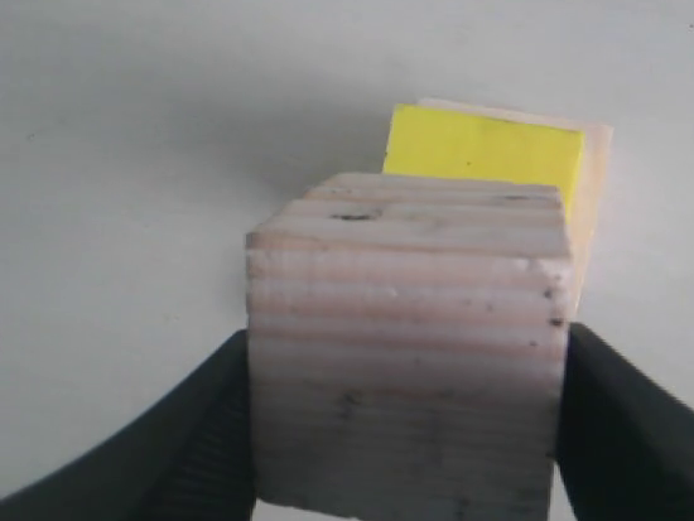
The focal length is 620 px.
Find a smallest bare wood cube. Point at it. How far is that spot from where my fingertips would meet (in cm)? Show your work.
Where the fingertips would meet: pixel (409, 374), depth ≈ 12.0 cm
Smallest bare wood cube: pixel (408, 299), depth ≈ 9.1 cm
Forward = object depth - fingertip depth = 9.1 - 12.0 = -2.9 cm
Right of the fingertips ≈ -0.1 cm
Down from the fingertips ≈ -1.9 cm
Total distance = √(forward² + right² + down²) = √((-2.9)² + (-0.1)² + (-1.9)²) = 3.5 cm
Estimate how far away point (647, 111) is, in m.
0.310
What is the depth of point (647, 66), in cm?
31.0
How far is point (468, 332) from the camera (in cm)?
9.1
